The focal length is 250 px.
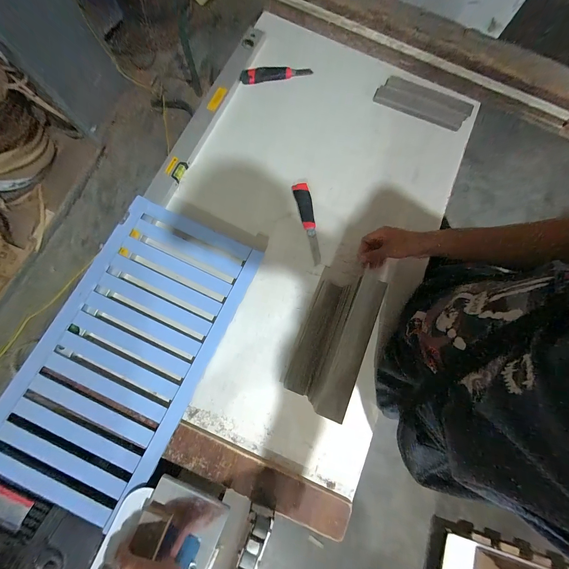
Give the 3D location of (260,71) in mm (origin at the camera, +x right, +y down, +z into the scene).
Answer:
(-66, -578, 692)

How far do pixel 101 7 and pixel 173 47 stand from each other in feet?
1.103

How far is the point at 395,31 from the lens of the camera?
2.233 feet

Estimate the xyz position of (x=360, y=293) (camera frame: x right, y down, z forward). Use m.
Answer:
(0.133, 0.017, 0.449)

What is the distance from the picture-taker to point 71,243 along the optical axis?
154.6 centimetres

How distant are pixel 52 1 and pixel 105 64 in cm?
25.7

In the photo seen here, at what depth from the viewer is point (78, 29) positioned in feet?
4.176

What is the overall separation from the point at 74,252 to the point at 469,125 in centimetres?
200.6

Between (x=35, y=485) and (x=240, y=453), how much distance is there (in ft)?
1.226

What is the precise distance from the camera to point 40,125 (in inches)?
52.04

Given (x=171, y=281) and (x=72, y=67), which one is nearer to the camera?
(x=171, y=281)

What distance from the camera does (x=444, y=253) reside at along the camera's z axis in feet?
1.553

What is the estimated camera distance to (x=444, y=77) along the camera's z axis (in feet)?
2.257

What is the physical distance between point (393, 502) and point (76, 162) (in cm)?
247.7

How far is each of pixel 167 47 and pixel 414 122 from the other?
1.484m

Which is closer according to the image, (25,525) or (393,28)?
(25,525)

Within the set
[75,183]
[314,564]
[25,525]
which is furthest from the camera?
[75,183]

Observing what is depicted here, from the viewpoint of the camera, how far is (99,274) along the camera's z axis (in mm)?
554

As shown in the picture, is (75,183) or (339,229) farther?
(75,183)

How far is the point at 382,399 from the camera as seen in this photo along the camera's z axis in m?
0.514

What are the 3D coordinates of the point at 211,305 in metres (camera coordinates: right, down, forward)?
(-0.162, 0.046, 0.566)

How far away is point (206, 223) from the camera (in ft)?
2.094

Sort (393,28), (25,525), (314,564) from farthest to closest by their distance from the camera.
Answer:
(314,564) > (393,28) > (25,525)
